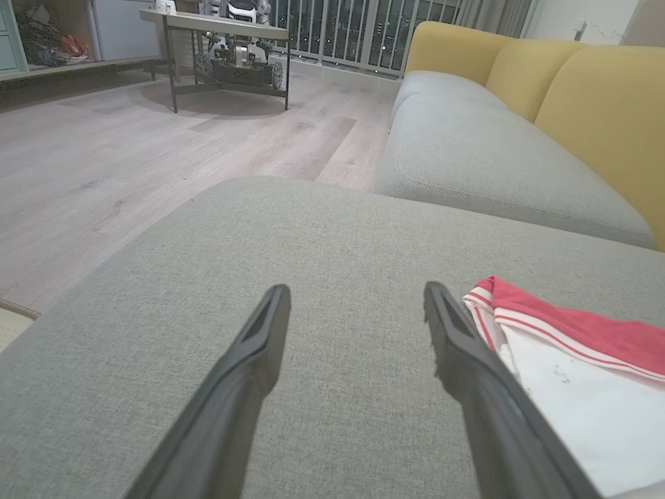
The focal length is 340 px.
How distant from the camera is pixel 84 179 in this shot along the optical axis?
1.180 m

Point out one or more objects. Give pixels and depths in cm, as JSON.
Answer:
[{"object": "red garment", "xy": [638, 346], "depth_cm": 22.7}]

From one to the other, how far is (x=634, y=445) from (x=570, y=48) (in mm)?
1783

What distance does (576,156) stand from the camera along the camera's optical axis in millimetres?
1044

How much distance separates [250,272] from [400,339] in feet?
0.456

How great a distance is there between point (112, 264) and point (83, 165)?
4.008ft

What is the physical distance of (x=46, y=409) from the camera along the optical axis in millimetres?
192

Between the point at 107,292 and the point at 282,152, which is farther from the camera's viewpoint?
the point at 282,152

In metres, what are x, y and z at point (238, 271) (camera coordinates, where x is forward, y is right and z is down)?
(0.297, -0.080, 0.019)

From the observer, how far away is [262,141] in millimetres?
1737

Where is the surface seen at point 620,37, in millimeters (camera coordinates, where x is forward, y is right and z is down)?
(1445, 1318, -978)

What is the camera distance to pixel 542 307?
0.251 metres

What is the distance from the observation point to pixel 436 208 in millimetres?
471

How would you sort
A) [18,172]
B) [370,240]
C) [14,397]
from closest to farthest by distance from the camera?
[14,397]
[370,240]
[18,172]

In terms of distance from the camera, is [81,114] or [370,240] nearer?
[370,240]

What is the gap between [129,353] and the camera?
0.735 feet

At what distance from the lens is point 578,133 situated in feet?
3.529

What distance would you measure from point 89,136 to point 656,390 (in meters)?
1.895
